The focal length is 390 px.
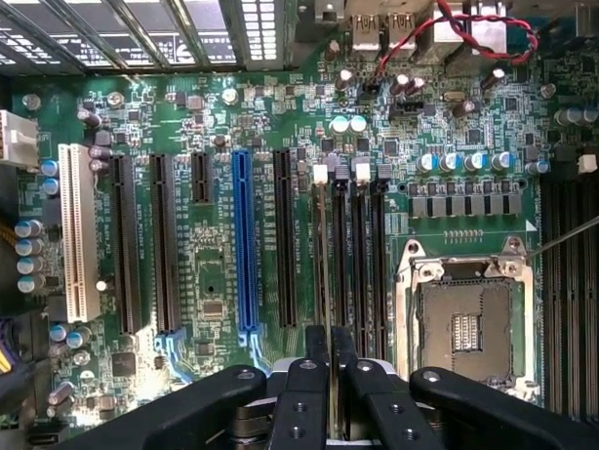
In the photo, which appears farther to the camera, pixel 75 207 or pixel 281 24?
pixel 75 207

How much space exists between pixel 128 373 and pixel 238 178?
11.8 cm

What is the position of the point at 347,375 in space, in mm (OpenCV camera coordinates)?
(14, 44, 110)

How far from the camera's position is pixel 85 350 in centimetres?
19.8

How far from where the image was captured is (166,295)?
0.192m

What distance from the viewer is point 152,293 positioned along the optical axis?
200mm

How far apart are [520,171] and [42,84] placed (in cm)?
25.7

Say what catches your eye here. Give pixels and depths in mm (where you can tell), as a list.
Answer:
- board (211,276): 202 mm
- bare CPU socket (469,325): 208 mm
- ram (326,271)

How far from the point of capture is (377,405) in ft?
0.286

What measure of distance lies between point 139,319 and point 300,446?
0.496 ft

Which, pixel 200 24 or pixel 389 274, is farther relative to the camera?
pixel 389 274

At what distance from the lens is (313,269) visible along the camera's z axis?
20.4 cm

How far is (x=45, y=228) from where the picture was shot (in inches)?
7.72

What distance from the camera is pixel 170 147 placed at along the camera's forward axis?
0.657 feet

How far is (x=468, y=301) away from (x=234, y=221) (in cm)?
13.2

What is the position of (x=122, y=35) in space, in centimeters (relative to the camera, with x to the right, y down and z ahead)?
(-7.5, -8.1, 16.3)

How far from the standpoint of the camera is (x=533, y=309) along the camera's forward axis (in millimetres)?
211

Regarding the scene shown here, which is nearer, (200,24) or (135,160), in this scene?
(200,24)
